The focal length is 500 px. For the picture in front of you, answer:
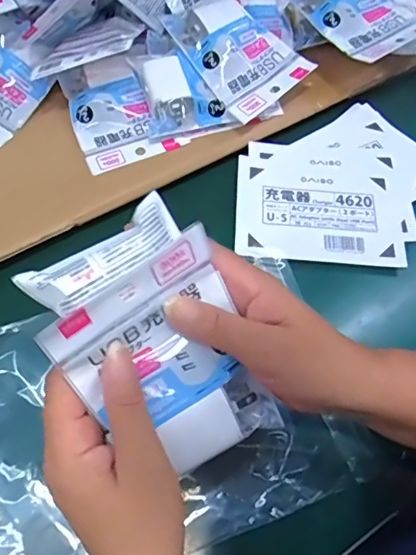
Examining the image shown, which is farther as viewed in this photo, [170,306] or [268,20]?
[268,20]

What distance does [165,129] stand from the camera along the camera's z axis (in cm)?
46.0

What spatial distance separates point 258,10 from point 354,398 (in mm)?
435

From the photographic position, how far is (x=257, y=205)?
1.464 feet

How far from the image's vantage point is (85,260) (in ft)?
0.817

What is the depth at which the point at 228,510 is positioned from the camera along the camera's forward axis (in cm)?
34.6

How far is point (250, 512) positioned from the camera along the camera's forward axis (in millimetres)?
346

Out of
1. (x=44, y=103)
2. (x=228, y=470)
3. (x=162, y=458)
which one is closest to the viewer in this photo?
(x=162, y=458)

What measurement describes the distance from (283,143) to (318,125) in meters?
0.048

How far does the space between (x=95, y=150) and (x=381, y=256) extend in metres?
0.276

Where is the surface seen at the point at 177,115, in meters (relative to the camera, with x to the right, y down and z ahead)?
(-0.028, -0.150, 0.456)

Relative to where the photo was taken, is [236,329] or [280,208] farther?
[280,208]

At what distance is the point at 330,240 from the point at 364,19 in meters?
0.231

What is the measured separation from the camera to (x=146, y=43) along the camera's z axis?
0.503 meters

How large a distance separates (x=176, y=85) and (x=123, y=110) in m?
0.057

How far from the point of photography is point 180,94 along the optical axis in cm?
45.3

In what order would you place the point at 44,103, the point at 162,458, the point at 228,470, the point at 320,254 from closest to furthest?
the point at 162,458 < the point at 228,470 < the point at 320,254 < the point at 44,103

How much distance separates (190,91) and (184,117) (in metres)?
0.025

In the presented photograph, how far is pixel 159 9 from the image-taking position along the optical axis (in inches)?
19.73

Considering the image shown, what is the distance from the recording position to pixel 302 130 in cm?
48.7

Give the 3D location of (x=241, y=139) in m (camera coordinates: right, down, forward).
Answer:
(0.033, -0.132, 0.473)

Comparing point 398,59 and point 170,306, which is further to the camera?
point 398,59

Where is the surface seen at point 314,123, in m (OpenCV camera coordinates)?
(0.107, -0.154, 0.492)
